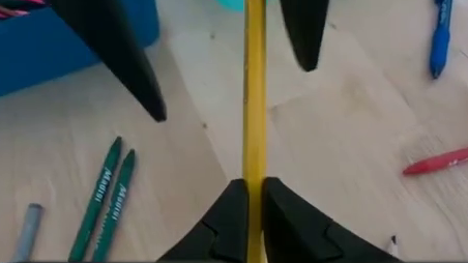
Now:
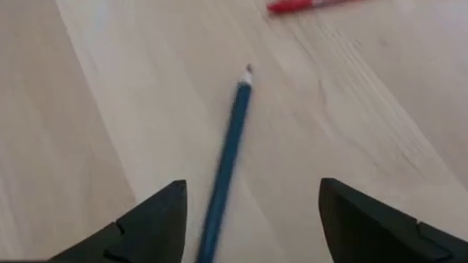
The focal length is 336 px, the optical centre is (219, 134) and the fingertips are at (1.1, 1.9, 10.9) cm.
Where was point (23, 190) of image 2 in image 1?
out of view
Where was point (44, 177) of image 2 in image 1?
out of view
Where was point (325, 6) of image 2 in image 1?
[459, 164]
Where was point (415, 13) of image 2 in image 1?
out of view
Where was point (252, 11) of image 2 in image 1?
[388, 174]
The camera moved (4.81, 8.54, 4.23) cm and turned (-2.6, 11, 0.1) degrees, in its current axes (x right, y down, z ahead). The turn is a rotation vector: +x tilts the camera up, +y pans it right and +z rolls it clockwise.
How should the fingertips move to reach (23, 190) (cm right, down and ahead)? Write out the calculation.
Match in image 1: out of view, so can't triangulate
Depth by eye ≈ 14.0 cm
Right of the camera = (x − centre x) × depth ÷ focal length = (23 − 219) × 14.0 ÷ 336 = -8.2 cm
Down from the camera = (y − centre y) × depth ÷ focal length = (190 − 134) × 14.0 ÷ 336 = 2.3 cm
Offset = (right, down, depth) − fingertips = (-8.2, 2.3, 14.0) − (1.1, 1.9, 10.9) = (-9.3, 0.4, 3.1) cm
Is that point where the fingertips would close? no
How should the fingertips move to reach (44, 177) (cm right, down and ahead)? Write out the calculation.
Match in image 1: out of view, so can't triangulate
Depth by eye ≈ 14.3 cm
Right of the camera = (x − centre x) × depth ÷ focal length = (44 − 219) × 14.3 ÷ 336 = -7.4 cm
Down from the camera = (y − centre y) × depth ÷ focal length = (177 − 134) × 14.3 ÷ 336 = 1.8 cm
Offset = (right, down, depth) − fingertips = (-7.4, 1.8, 14.3) − (1.1, 1.9, 10.9) = (-8.5, -0.1, 3.4) cm
Is that point where the fingertips would close? no
